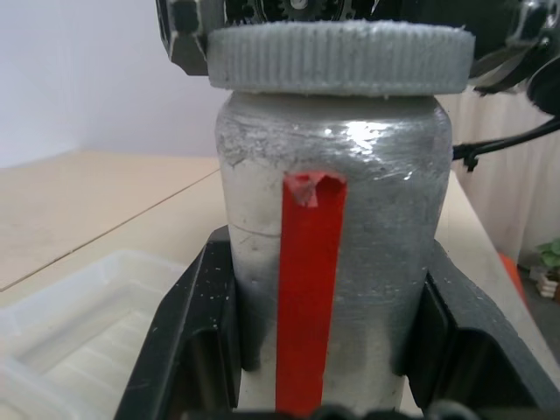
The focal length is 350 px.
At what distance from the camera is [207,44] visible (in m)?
0.061

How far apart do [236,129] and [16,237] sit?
0.436 metres

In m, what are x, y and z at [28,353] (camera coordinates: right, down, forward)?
(-0.157, 0.090, 0.213)

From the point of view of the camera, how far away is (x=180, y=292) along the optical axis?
6.6 centimetres

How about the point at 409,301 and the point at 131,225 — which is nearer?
the point at 409,301

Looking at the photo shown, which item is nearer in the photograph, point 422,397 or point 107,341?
point 422,397

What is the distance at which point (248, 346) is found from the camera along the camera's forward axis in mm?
73

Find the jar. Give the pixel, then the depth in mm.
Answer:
(328,262), 57 mm

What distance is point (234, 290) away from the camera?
0.069 metres

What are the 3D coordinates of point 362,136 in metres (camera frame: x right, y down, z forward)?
(0.013, -0.012, 0.054)

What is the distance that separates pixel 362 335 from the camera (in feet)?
0.207

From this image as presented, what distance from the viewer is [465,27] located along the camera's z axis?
62 mm

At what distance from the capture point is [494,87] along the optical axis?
0.697 feet

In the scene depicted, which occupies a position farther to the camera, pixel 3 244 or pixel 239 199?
pixel 3 244

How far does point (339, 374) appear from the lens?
2.64 inches

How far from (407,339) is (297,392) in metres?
0.025

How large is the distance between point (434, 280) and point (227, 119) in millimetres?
50
